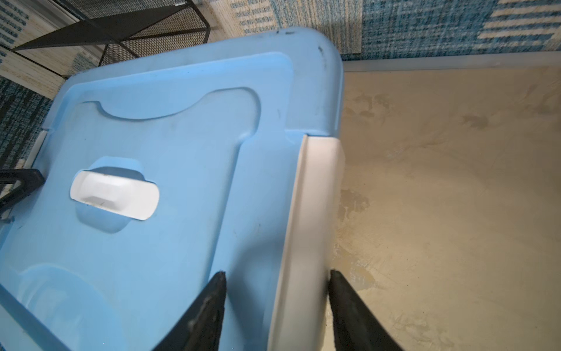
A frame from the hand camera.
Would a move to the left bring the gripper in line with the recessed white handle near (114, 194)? Yes.
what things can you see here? there's a light blue plastic panel with white parts, dark gripper fingers, a tan surface, a black mesh item and some blue and beige woven material.
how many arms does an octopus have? an octopus has eight arms.
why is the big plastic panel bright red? it isn't red, the big plastic panel is light blue.
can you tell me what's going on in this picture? a gripper with dark fingers is at the edge of a light blue plastic panel with white parts, next to a tan surface with a blue and beige woven pattern behind it.
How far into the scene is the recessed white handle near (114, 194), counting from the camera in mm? 151mm.
